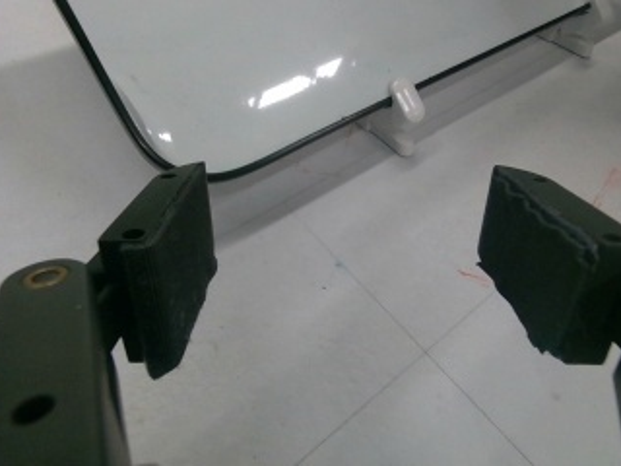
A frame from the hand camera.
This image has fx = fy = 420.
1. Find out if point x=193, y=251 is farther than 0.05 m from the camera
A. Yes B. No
A
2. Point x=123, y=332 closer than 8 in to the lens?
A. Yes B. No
A
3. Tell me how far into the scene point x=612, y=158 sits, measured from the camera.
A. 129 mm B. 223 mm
B
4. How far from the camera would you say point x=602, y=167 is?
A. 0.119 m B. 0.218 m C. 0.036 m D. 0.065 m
B
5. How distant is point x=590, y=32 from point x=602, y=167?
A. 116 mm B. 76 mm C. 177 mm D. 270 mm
A
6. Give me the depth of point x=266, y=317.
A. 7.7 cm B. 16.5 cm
B
